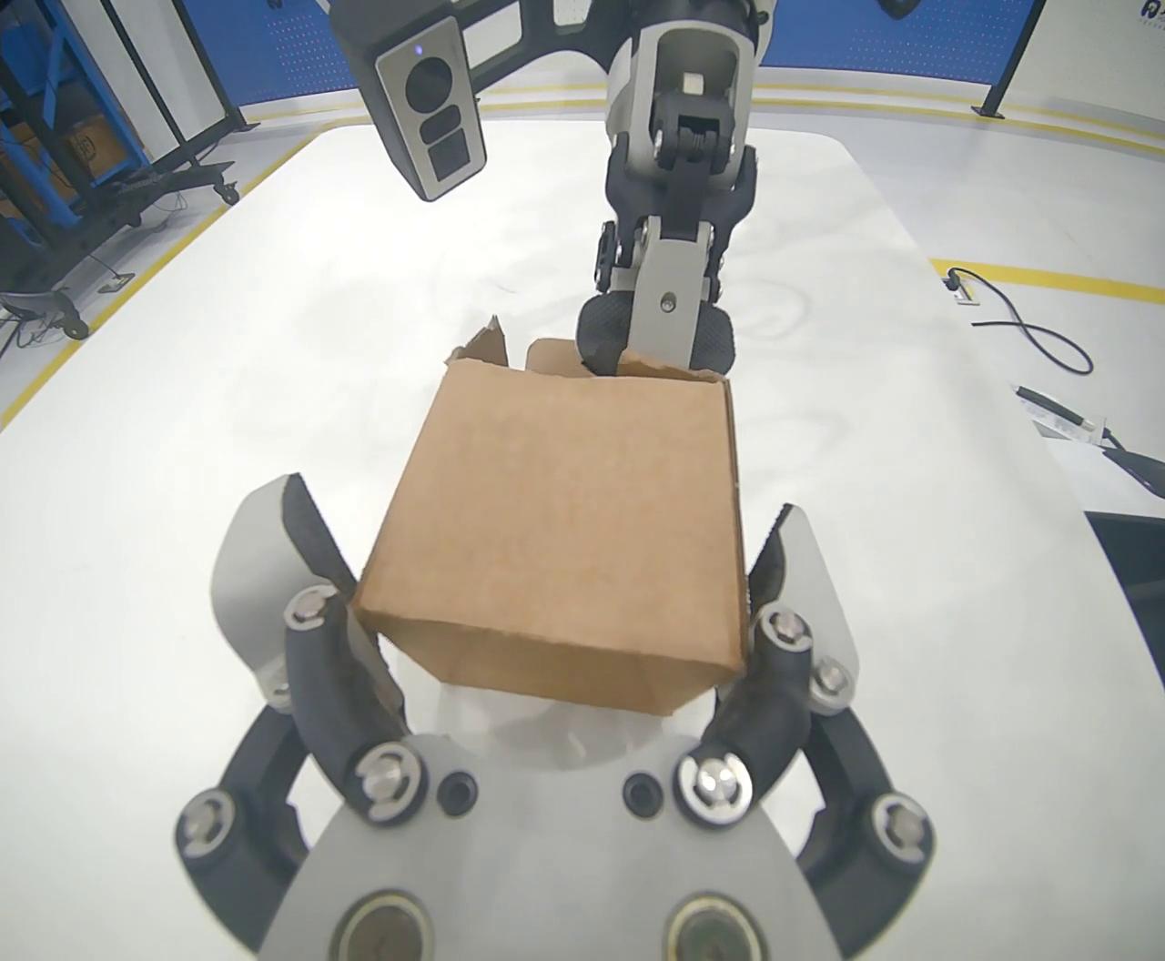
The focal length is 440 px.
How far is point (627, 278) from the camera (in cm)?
16.6
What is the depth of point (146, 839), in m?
0.127
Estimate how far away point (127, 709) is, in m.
0.150
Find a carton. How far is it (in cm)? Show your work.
Location: (565, 511)
Endpoints: (394, 494), (742, 549)
Apparent size = √((742 - 394)² + (549 - 494)²) = 352 px
Actual size ≈ 7.9 cm
Distance from the camera = focal length × actual size / apparent size = 440 × 7.9 / 352 = 9.9 cm
